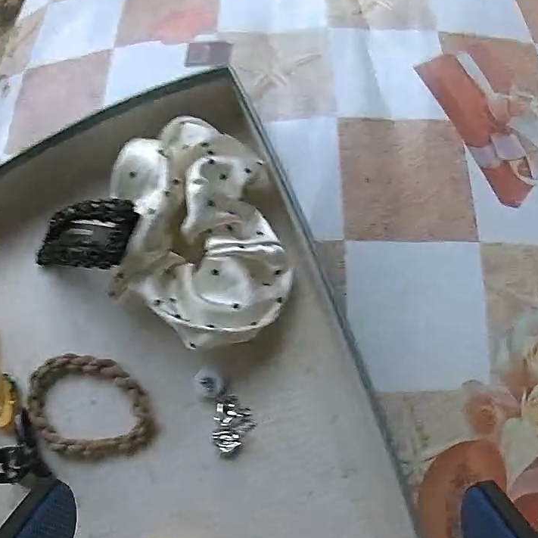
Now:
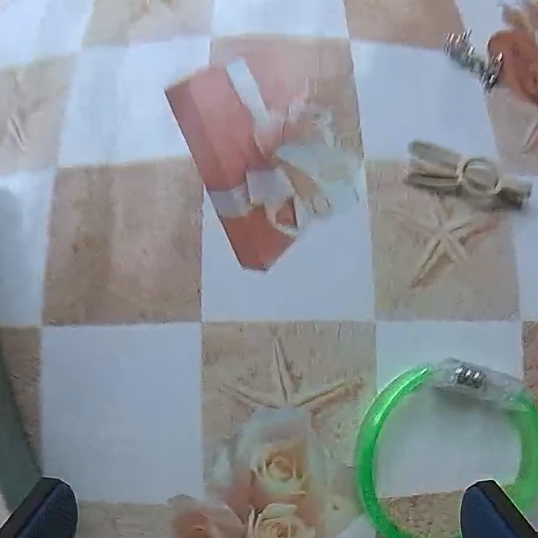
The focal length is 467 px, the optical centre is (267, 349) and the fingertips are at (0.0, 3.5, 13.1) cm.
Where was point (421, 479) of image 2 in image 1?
out of view
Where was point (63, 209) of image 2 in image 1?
[350, 149]
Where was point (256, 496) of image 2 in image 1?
[527, 379]
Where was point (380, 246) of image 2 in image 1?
out of view
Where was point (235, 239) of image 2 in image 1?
[493, 183]
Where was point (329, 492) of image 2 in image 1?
out of view
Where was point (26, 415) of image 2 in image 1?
[340, 314]
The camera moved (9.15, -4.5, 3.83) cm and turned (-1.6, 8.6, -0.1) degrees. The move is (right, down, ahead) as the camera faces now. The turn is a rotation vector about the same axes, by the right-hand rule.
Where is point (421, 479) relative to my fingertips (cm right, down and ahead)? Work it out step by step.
Same point in image 1: out of view, so can't triangulate
Depth ≈ 16.7 cm
Right of the camera ≈ 5.9 cm
Down from the camera ≈ 5.0 cm
From the fingertips = (right, down, depth) - fingertips = (5.9, 5.0, 16.7) - (0.0, 3.5, 13.1) = (5.9, 1.5, 3.6) cm
Would the fingertips close on that exact spot? no
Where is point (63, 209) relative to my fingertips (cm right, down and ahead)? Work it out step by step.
Same point in image 1: (350, 149)
Lens distortion: too large to triangulate
Depth ≈ 17.1 cm
Right of the camera ≈ -8.3 cm
Down from the camera ≈ -5.7 cm
From the fingertips = (right, down, depth) - fingertips = (-8.3, -5.7, 17.1) - (0.0, 3.5, 13.1) = (-8.3, -9.2, 4.0) cm
Would the fingertips close on that exact spot? no
